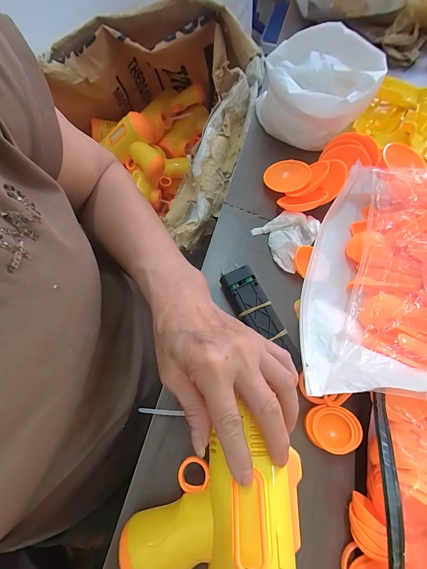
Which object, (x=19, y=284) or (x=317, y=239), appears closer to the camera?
(x=19, y=284)

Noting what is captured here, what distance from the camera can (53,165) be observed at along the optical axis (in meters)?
0.213

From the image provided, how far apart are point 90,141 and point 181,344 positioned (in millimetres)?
226

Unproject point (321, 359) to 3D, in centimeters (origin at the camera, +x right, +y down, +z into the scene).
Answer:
(9.5, 6.6, 23.9)

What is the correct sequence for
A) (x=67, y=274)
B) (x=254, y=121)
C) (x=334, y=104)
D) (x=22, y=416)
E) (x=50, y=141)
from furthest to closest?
1. (x=254, y=121)
2. (x=334, y=104)
3. (x=50, y=141)
4. (x=67, y=274)
5. (x=22, y=416)

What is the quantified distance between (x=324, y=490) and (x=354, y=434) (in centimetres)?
5.6

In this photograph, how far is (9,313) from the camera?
0.151 meters

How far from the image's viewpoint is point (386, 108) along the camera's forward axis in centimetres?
40.3

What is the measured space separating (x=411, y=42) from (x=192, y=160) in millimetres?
419

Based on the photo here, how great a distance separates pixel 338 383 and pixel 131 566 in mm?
197

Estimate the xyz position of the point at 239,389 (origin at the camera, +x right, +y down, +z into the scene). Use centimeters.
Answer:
(1.7, 6.8, 17.7)

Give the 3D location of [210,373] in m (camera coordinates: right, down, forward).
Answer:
(-0.002, 0.055, 0.169)

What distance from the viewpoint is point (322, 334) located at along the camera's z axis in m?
0.254

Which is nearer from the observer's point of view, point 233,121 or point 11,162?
point 11,162

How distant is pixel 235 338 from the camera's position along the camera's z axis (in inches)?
7.33

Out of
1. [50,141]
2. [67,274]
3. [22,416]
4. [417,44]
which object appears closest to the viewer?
[22,416]

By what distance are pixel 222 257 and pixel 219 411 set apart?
0.179 meters

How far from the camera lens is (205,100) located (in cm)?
57.7

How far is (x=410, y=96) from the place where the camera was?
38.1 cm

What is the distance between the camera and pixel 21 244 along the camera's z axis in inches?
6.17

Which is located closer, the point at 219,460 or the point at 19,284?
the point at 19,284

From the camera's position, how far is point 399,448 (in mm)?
212

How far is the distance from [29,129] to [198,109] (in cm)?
47.4
